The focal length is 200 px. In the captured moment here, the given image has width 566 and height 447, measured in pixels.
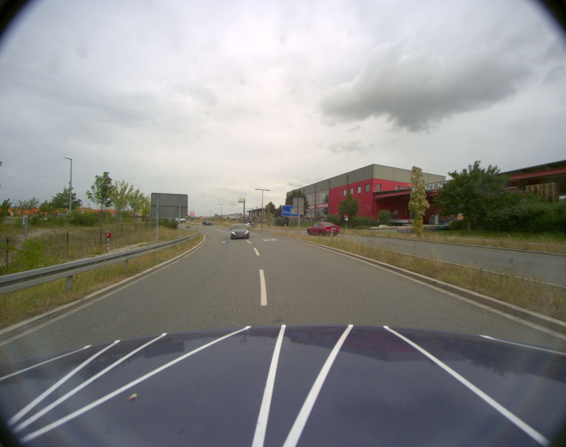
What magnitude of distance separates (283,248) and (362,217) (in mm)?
28280

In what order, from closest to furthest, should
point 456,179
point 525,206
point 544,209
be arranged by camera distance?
point 544,209 < point 525,206 < point 456,179

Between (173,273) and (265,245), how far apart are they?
7.66 metres

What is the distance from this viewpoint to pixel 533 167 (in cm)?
1907

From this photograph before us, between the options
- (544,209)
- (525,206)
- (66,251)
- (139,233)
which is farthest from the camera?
(139,233)

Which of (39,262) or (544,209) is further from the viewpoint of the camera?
(544,209)

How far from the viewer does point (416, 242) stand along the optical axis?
44.1ft

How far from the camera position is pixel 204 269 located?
765cm

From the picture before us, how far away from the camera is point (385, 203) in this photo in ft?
125

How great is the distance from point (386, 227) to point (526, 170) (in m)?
15.1

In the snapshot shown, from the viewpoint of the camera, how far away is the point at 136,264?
763cm

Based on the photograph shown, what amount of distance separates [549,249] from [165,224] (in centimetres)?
4125

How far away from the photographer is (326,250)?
1083 centimetres

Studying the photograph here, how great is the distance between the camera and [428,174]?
42.7 m

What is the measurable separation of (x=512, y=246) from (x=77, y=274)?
17.8 meters

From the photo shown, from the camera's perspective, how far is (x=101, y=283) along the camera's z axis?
5.53 metres

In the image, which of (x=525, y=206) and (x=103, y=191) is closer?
(x=525, y=206)

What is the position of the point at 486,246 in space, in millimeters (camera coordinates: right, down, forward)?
(10174, 1073, 10006)

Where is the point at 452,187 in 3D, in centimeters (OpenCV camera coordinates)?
(1519, -342, 1793)

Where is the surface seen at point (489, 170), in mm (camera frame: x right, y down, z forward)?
(17293, -4680, 16766)

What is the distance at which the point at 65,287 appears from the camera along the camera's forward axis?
4.58 metres

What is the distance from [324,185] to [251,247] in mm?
42086
